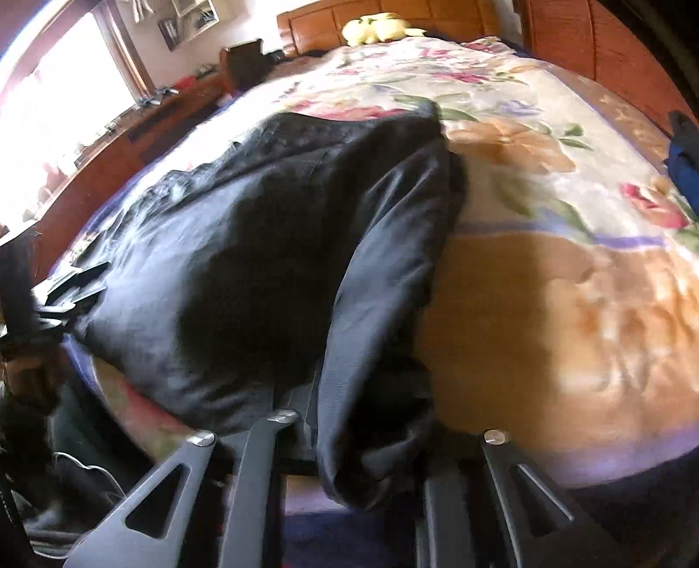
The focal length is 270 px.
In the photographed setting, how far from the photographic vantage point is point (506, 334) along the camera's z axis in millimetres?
148

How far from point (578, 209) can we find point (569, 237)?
54 mm

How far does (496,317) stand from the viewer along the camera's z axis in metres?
0.154

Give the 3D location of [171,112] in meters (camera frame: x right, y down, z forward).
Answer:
(-1.072, -1.126, 1.091)

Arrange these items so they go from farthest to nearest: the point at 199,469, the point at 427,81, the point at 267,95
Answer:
1. the point at 267,95
2. the point at 427,81
3. the point at 199,469

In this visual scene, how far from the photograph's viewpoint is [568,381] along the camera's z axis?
0.403 ft

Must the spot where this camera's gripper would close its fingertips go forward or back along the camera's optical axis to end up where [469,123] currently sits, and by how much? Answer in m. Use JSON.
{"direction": "forward", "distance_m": 0.187}

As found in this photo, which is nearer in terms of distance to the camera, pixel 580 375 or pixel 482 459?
pixel 482 459

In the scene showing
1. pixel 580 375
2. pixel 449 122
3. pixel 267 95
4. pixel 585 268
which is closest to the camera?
pixel 580 375

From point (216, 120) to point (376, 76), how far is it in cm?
63.6

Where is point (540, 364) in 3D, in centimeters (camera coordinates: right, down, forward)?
(11.3, 3.8, 13.4)

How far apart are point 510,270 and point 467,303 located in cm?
4.5

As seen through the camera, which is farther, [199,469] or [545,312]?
[545,312]

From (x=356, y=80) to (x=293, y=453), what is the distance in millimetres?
965

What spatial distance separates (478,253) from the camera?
182 mm

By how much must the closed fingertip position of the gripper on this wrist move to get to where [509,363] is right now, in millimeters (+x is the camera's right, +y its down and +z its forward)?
(90, 0, 9)

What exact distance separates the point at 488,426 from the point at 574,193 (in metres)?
0.260

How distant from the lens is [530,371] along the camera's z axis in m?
0.133

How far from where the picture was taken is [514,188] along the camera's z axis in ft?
0.717

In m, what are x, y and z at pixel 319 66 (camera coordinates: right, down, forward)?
(-0.169, -1.242, 1.068)

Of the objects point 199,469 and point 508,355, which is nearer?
point 199,469

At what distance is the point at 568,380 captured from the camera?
0.123m

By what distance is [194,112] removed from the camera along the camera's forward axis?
4.085 ft

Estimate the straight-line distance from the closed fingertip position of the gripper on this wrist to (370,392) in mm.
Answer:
52

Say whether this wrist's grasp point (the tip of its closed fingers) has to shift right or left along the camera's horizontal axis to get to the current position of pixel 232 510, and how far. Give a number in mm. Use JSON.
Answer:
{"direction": "left", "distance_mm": 27}

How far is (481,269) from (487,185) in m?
0.108

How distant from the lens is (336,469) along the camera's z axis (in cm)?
6.5
